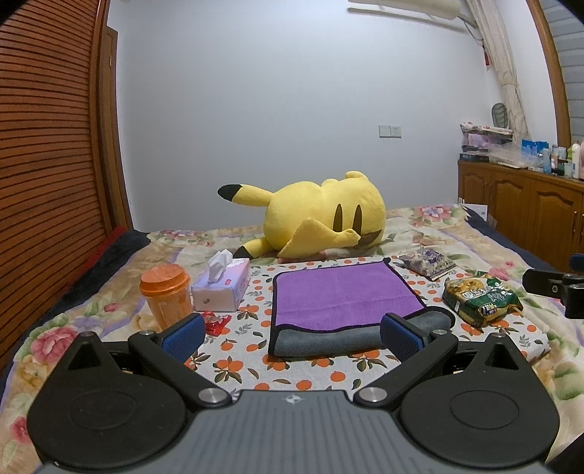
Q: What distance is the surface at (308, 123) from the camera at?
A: 170.3cm.
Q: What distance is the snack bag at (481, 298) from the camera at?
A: 41.2cm.
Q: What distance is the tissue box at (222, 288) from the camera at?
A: 51.4cm.
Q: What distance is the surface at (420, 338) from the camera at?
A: 10.1cm.
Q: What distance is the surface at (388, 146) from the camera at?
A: 176.4cm.
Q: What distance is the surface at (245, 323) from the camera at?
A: 48.9cm.
